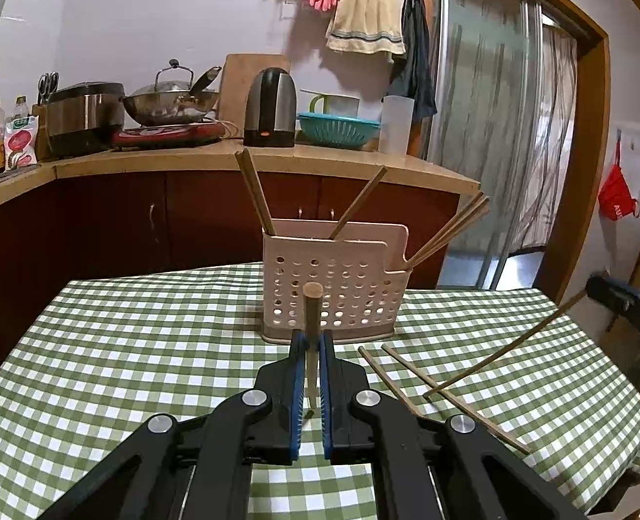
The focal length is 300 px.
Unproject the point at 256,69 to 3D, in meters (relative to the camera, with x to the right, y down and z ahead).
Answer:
(-0.234, -0.722, 0.964)

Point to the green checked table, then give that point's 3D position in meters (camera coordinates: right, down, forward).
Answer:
(116,365), at (-0.241, 0.125, 0.285)

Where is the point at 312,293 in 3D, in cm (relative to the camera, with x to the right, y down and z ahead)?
(-0.3, 1.1, 10.2)

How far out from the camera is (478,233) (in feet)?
5.38

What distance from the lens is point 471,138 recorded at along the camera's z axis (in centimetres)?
143.4

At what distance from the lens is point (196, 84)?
60.9cm

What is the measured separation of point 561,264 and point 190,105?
2351mm

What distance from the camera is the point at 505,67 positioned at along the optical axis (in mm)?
1245

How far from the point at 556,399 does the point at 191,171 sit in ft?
2.63

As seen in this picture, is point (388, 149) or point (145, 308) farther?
point (388, 149)

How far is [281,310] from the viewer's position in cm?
35.6

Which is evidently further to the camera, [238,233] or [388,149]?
[388,149]

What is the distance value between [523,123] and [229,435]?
1868 mm

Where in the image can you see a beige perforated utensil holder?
(330, 287)

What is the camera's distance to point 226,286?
47.8 cm

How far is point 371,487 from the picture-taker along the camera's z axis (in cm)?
20.5

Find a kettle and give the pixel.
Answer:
(271, 113)

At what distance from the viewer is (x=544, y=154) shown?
4.918 ft

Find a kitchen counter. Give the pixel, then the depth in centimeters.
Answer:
(215, 155), 59.7 centimeters

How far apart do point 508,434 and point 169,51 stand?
4.816 feet

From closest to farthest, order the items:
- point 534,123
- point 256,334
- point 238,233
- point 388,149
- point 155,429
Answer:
point 155,429
point 256,334
point 238,233
point 388,149
point 534,123

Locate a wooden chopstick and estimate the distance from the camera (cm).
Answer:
[311, 321], 10.6 cm
